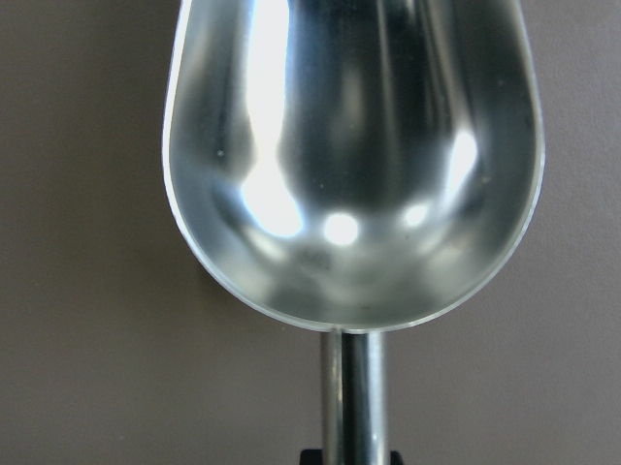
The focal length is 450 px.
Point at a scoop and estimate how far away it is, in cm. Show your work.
Location: (354, 140)
Endpoints: (181, 232), (523, 232)
Apparent size = 523 - 181 = 342 px
Actual size ~ 9.5 cm
Distance = focal length * actual size / apparent size = 450 * 9.5 / 342 = 12.5 cm
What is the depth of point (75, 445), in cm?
18.4
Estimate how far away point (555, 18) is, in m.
0.15
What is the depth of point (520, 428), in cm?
17.9
